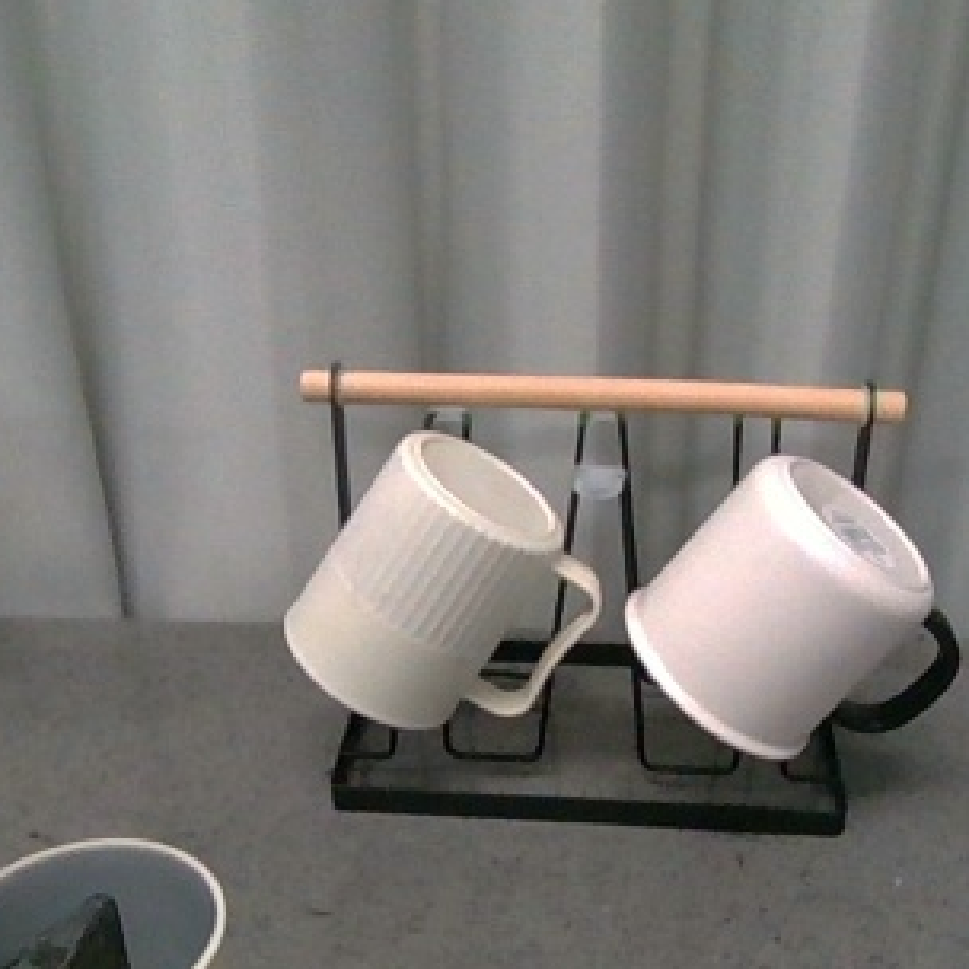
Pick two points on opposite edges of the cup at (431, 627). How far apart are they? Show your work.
Actual size ≈ 11.5 cm
Edges: (369, 718), (530, 484)
Size in the image = √((530 − 369)² + (718 − 484)²) = 284 px
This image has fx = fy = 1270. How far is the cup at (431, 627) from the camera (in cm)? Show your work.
Distance = focal length × actual size / size in the image = 1270 × 11.5 / 284 = 51.4 cm
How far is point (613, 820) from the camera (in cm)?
55.9
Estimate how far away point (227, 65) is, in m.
0.558
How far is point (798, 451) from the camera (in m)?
0.558
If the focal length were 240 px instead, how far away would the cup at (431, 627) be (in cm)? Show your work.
Distance = focal length × actual size / size in the image = 240 × 11.5 / 284 = 9.7 cm
